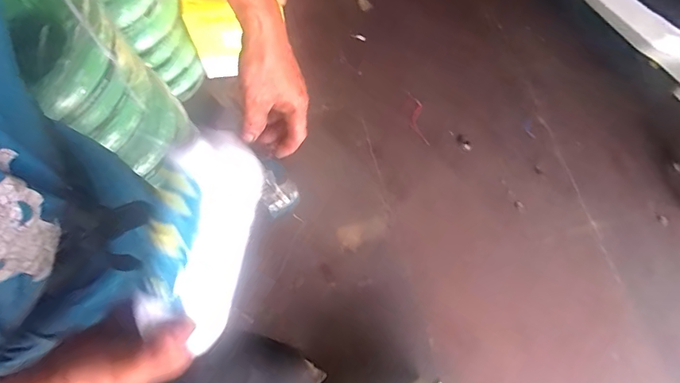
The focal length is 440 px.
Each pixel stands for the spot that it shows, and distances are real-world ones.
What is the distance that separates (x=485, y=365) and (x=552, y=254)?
39.2cm

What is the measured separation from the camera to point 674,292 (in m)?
1.300

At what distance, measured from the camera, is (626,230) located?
137.1cm

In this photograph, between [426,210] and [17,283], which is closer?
[17,283]

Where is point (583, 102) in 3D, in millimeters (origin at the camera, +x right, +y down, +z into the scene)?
(817, -297, 1483)

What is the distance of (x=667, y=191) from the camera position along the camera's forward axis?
4.563 ft

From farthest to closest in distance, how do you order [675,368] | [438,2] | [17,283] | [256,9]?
[438,2] > [675,368] > [256,9] > [17,283]

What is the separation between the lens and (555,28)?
5.127 feet

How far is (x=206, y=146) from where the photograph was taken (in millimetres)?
296

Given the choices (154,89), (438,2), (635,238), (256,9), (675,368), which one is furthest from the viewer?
(438,2)

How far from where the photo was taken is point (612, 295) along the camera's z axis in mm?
1281

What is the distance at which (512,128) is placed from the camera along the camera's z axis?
151.7 cm

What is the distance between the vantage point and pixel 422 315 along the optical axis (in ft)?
4.120

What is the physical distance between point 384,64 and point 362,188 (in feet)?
1.648

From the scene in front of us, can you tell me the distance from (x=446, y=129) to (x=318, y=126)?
0.430 metres

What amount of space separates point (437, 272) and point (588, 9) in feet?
3.246

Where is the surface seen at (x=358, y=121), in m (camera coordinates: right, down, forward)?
(0.063, -0.236, 1.501)

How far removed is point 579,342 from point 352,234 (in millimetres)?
707

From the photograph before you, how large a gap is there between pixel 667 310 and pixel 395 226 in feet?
2.675

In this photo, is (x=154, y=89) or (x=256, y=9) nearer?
(x=256, y=9)

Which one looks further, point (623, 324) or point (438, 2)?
point (438, 2)

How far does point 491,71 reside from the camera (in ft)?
5.356

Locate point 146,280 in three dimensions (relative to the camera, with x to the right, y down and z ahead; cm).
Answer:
(-13.6, 6.3, 31.2)
